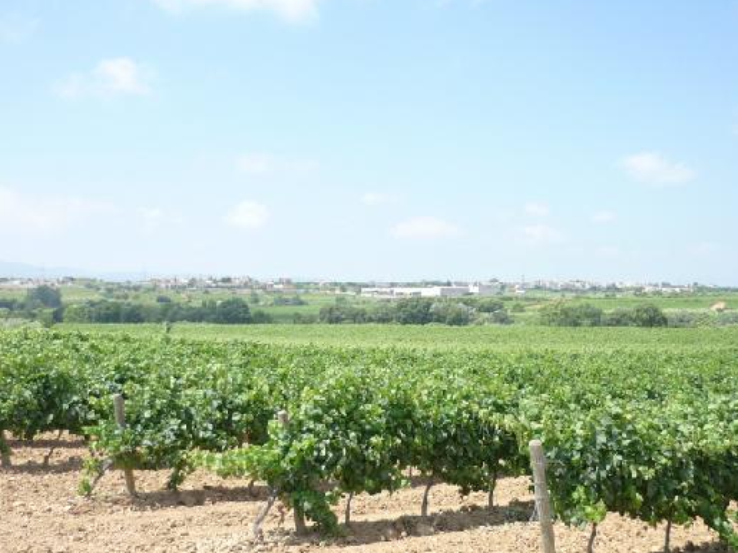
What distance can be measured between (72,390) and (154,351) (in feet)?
22.8

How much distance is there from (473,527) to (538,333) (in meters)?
53.8

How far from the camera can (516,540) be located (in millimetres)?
7673

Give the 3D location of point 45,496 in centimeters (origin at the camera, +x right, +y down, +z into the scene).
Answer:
(-536, 365, 989)

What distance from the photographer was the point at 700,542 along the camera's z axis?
27.8 ft

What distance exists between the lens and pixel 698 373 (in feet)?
63.0

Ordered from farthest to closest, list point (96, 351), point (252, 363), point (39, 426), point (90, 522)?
point (96, 351)
point (252, 363)
point (39, 426)
point (90, 522)

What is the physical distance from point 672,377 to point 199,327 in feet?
210

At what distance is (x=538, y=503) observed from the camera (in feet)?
20.7

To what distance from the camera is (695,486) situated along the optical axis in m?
7.29

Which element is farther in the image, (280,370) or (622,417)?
(280,370)

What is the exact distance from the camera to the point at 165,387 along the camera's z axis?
11.4 m

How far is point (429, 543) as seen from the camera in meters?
7.46

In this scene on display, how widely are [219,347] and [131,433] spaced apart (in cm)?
1532

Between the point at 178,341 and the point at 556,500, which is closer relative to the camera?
the point at 556,500

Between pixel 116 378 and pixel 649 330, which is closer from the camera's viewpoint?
pixel 116 378

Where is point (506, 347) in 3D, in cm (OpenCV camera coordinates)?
(1061, 551, 4556)

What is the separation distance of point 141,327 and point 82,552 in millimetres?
67672

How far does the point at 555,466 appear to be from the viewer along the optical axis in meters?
7.04

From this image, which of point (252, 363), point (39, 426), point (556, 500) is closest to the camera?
point (556, 500)

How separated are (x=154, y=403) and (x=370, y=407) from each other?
427 centimetres

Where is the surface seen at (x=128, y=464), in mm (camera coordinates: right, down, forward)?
(-3866, 3036, 9587)

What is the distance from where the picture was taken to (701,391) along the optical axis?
1533cm
